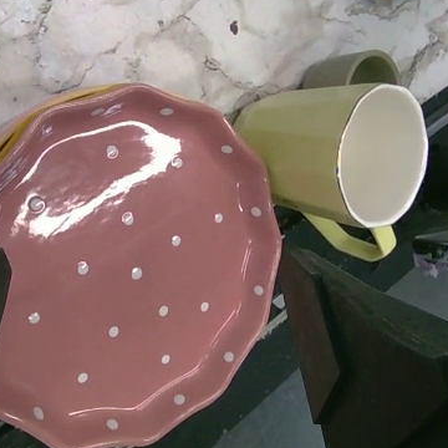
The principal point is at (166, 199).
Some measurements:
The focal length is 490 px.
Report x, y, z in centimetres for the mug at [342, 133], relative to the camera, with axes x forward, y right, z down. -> (25.4, 9.2, -3.4)
